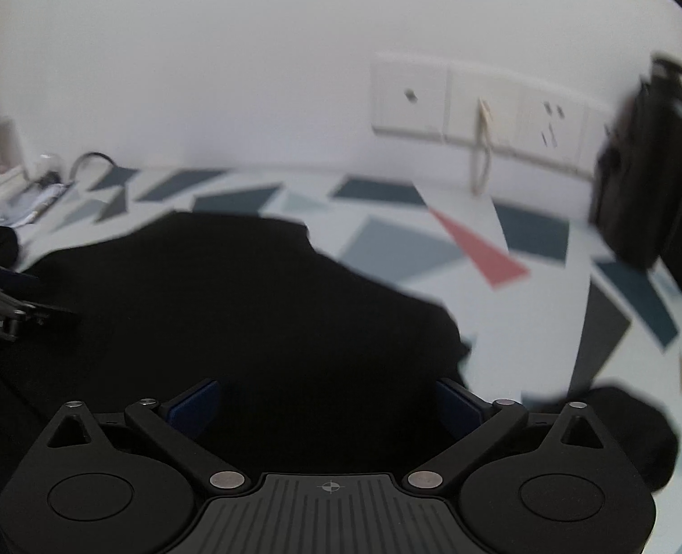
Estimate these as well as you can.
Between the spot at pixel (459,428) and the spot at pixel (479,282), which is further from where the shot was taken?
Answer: spot at pixel (479,282)
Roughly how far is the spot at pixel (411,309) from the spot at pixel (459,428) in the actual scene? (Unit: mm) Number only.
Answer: 98
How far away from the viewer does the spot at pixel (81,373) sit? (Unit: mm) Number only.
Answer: 150
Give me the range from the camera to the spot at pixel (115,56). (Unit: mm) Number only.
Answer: 337
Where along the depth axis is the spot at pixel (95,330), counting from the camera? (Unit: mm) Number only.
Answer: 178
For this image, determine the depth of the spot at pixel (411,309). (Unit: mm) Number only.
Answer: 188
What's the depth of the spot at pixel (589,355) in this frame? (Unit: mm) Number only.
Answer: 169
